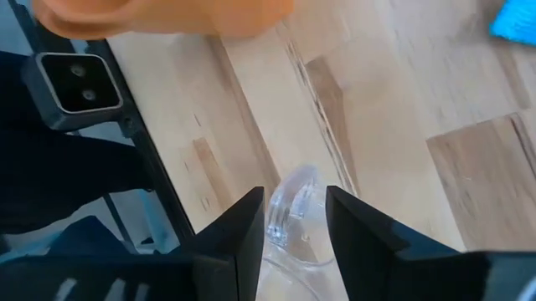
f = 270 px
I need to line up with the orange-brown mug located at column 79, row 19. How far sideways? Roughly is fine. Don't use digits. Seven centimetres left.
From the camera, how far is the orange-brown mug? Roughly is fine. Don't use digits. Nine centimetres.
